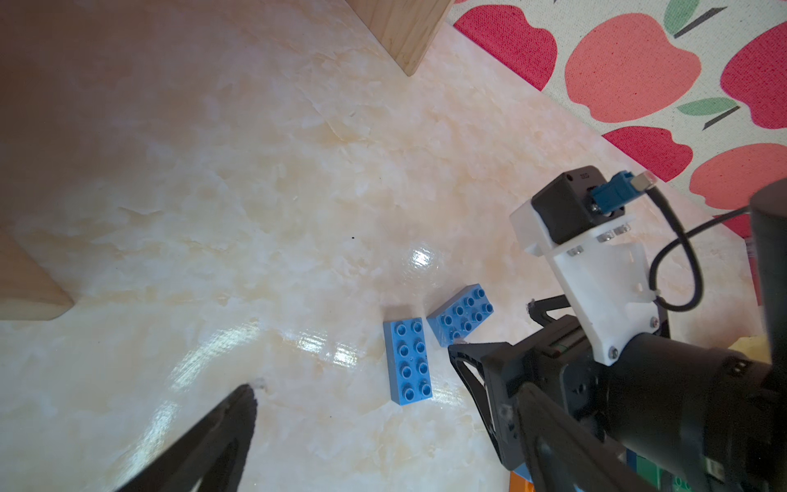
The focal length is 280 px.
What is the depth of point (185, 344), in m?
0.200
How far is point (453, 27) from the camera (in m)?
0.442
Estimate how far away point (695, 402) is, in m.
0.112
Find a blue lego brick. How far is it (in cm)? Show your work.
Pixel: (408, 378)
Opposite edges: (387, 364), (427, 359)
Size in pixels = sqrt((427 - 387)^2 + (364 - 359)^2) = 40 px
Actual size: about 3.5 cm
Depth = focal length * actual size / size in pixels = 280 * 3.5 / 40 = 24.5 cm
